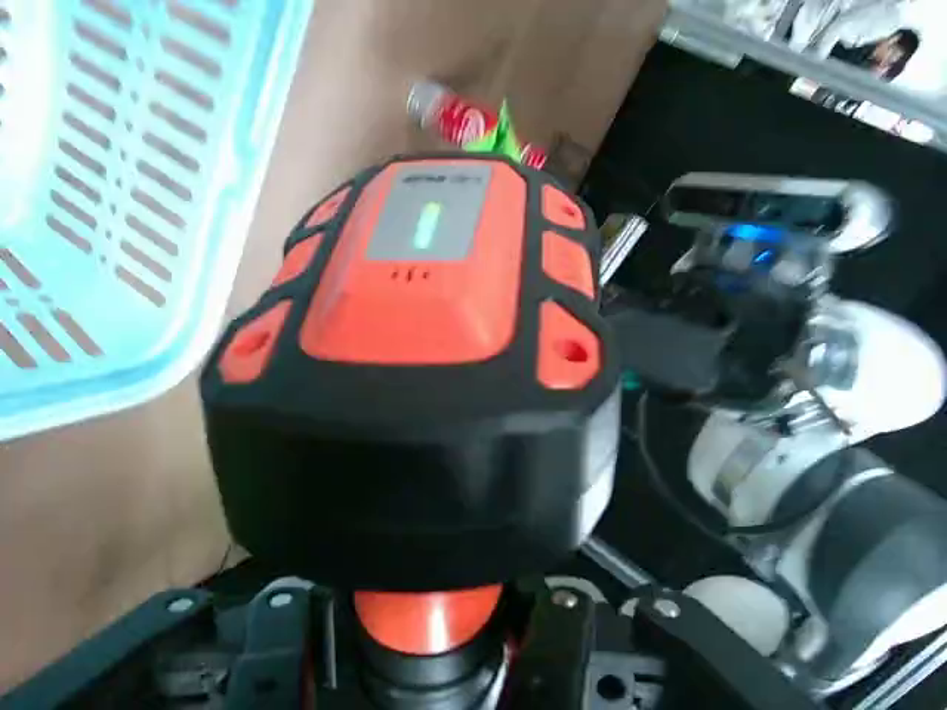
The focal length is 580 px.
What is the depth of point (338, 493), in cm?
7.2
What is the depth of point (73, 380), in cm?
33.2
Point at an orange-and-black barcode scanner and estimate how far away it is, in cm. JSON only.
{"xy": [412, 398], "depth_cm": 7.2}
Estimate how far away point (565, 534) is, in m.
0.08
